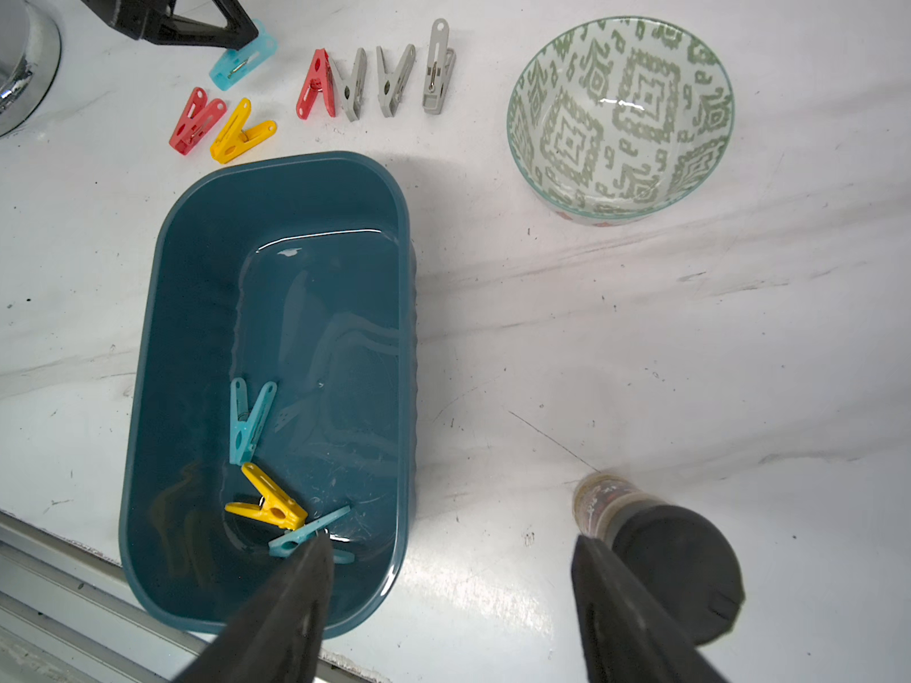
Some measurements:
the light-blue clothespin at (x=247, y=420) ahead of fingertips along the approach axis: 15.2 centimeters
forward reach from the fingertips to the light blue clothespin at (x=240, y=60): 32.2 centimeters
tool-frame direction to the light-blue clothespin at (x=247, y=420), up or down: down
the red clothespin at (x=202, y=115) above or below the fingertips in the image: above
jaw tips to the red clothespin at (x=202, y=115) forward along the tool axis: 31.4 centimeters
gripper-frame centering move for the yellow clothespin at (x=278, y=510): 11.8 centimeters to the left; 12.0 centimeters down
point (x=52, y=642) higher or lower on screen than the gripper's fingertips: lower
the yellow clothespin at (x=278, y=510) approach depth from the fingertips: 11.8 centimeters
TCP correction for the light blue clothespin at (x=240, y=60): 18.2 centimeters to the left; 14.1 centimeters up
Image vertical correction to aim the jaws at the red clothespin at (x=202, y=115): up
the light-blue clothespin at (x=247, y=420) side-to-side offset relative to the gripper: 14.5 centimeters to the left
